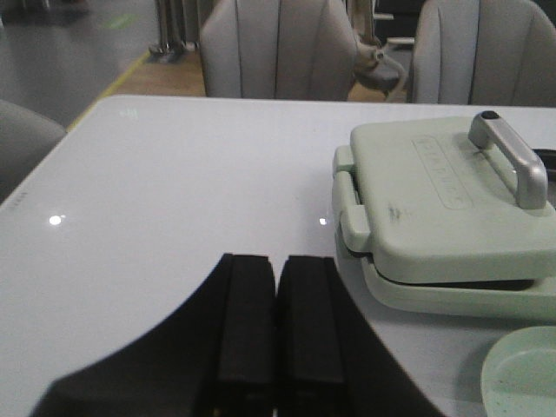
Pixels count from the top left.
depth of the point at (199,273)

~0.461 metres

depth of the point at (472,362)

~0.378 metres

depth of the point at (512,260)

~0.352 metres

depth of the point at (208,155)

~0.692 metres

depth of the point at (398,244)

~0.364 metres

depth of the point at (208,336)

~0.078 metres

